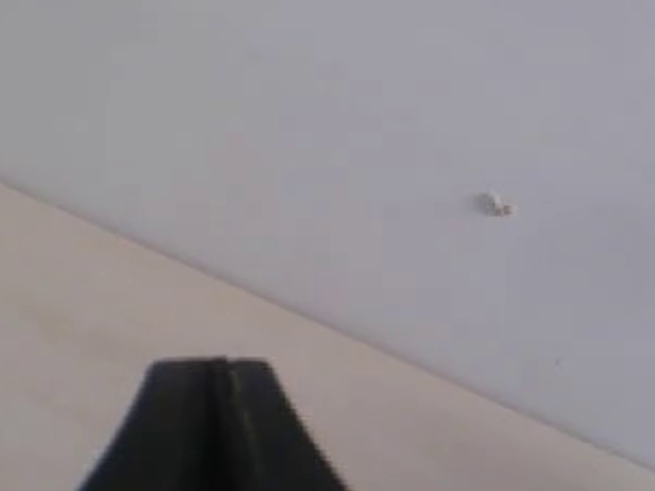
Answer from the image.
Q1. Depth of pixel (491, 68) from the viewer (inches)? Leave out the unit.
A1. 26.3

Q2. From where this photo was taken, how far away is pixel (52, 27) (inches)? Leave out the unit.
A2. 25.8

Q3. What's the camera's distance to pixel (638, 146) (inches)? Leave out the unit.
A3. 27.2

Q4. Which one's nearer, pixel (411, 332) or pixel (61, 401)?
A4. pixel (61, 401)

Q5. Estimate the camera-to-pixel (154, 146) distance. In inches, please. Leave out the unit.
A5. 27.2

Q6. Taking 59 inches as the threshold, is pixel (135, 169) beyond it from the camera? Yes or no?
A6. No.

